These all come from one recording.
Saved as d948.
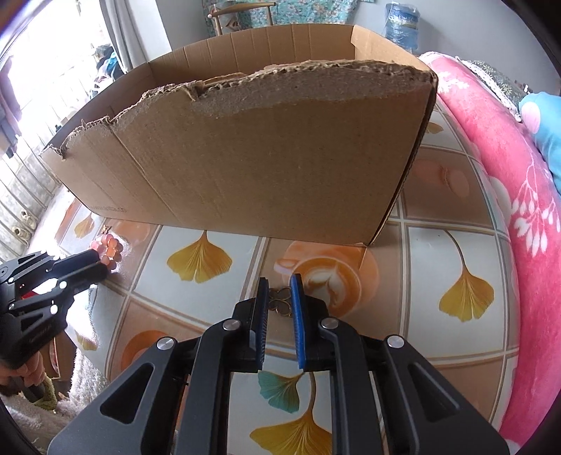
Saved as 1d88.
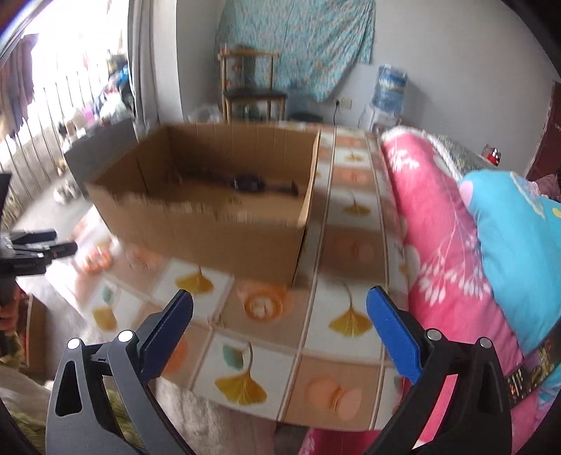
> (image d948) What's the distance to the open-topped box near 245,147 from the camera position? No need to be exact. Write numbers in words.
Three inches.
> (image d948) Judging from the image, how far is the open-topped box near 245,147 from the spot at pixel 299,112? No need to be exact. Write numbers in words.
One inch.
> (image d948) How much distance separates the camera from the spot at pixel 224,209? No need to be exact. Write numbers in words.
Five inches.
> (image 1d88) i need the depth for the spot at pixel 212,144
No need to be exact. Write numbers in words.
Fifteen inches.
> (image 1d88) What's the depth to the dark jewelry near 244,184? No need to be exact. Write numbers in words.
Fifteen inches.
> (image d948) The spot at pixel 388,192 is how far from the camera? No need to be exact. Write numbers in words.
Four inches.
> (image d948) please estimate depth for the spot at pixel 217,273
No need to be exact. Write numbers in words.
Six inches.
